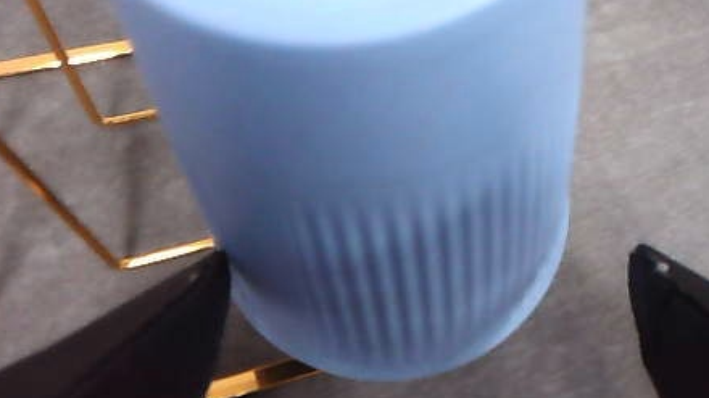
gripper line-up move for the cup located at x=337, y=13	Left 0 inches, then up 2 inches.
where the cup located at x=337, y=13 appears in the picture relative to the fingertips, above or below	Above.
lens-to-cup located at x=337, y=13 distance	3 inches.
